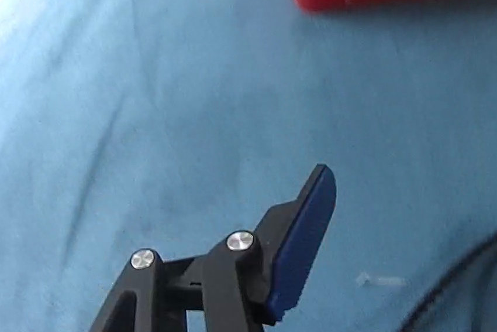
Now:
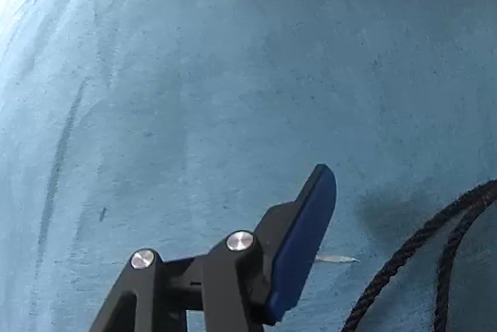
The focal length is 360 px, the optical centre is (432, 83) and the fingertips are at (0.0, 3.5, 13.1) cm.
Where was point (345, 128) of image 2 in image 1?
[395, 167]
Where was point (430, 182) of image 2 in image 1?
[469, 220]
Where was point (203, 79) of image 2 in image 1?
[257, 110]
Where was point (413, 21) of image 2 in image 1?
[456, 73]
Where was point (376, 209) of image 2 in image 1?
[424, 240]
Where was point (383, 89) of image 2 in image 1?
[429, 134]
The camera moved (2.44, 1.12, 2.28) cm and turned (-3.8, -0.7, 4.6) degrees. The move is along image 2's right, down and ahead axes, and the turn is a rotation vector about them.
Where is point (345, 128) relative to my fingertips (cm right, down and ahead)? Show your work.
In image 1: (395, 167)
Lens distortion: small
Without the rotation = (395, 167) rotated by (3.8, 0.7, -4.6) degrees = (406, 145)
Shift in x = 406 - 345 = 61 px
Pixels from centre = 406 - 432 = -26 px
Depth = (focal length * move right - pixels from centre * move ahead) / shift = (360 * 2.44 - (-26) * 2.28) / 61 = (878.4 - (-59.28)) / 61 = 937.68 / 61 = 15.4 cm
Right of the camera = (x - centre x) * depth / focal length = (345 - 432) * 15.4 / 360 = -3.7 cm
Down from the camera = (y - centre y) * depth / focal length = (128 - 83) * 15.4 / 360 = 1.9 cm
Offset = (right, down, depth) - fingertips = (-3.7, 1.9, 15.4) - (0.0, 3.5, 13.1) = (-3.7, -1.6, 2.3) cm
If I closed now, would that point be between the fingertips? no
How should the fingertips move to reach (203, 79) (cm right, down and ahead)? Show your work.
In image 1: (257, 110)
Lens distortion: too large to triangulate
Depth ≈ 15.2 cm
Right of the camera ≈ -11.3 cm
Down from the camera ≈ -0.2 cm
Offset = (right, down, depth) - fingertips = (-11.3, -0.2, 15.2) - (0.0, 3.5, 13.1) = (-11.3, -3.7, 2.1) cm
If I closed now, would that point be between the fingertips? no
